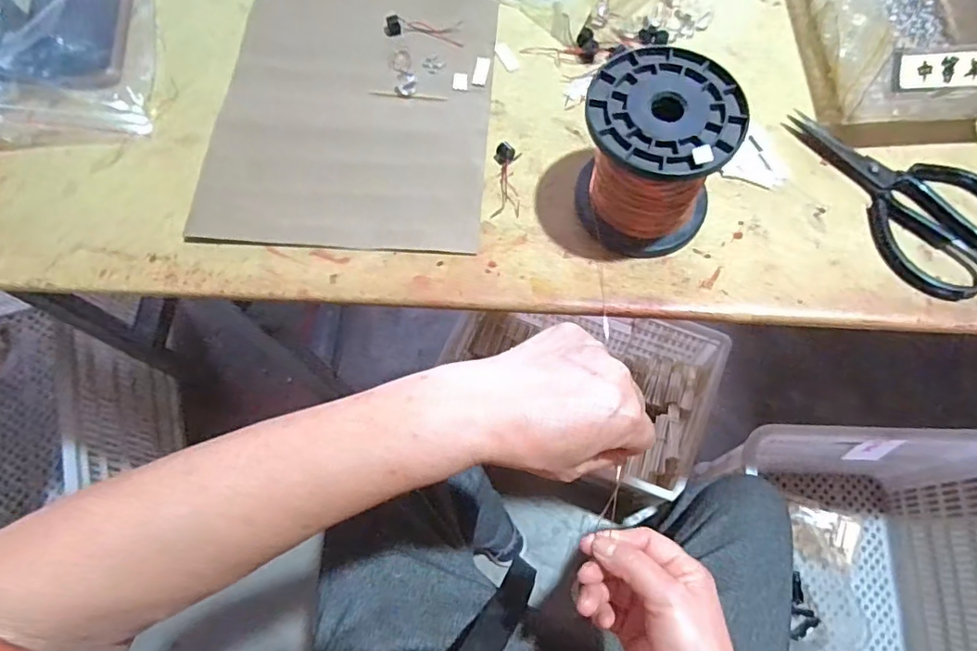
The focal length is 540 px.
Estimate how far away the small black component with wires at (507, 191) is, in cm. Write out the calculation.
Edge pixels: (504, 140), (499, 215)
Physical size ≈ 5.6 cm
Apparent size = √((504 − 499)² + (215 − 140)²) = 75 px
Depth = focal length × physical size ÷ apparent size = 540 × 5.6 ÷ 75 = 40.3 cm
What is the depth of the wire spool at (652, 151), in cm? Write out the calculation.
Edge pixels: (662, 45), (662, 256)
Physical size ≈ 14.1 cm
Apparent size = 256 − 45 = 211 px
Depth = focal length × physical size ÷ apparent size = 540 × 14.1 ÷ 211 = 36.1 cm
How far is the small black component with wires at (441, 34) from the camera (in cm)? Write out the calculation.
Edge pixels: (384, 32), (462, 43)
Physical size ≈ 6.6 cm
Apparent size = √((462 − 384)² + (43 − 32)²) = 79 px
Depth = focal length × physical size ÷ apparent size = 540 × 6.6 ÷ 79 = 45.1 cm
